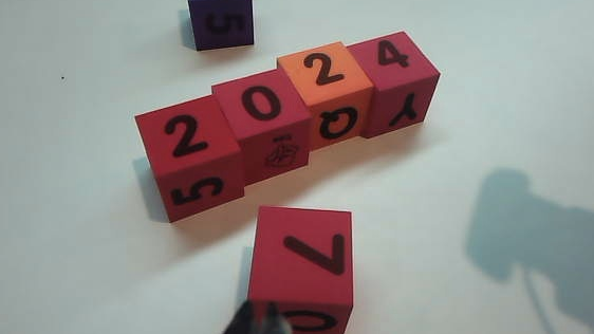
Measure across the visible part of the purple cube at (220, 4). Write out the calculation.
Actual size ≈ 5.0 cm
Endpoints: (189, 8), (252, 2)
Apparent size = √((252 - 189)² + (8 - 2)²) = 63 px
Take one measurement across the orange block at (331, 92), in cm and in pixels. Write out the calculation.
Actual size ≈ 7.0 cm
Endpoints: (314, 48), (350, 138)
Apparent size = √((350 - 314)² + (138 - 48)²) = 97 px
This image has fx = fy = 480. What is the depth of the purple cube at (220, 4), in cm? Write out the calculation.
Distance = focal length · actual size / apparent size = 480 · 5.0 / 63 = 38.1 cm
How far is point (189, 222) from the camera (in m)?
0.304
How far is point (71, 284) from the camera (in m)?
0.275
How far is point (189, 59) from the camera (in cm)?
40.3
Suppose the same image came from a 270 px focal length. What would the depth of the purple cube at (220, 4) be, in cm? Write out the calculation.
Distance = focal length · actual size / apparent size = 270 · 5.0 / 63 = 21.4 cm
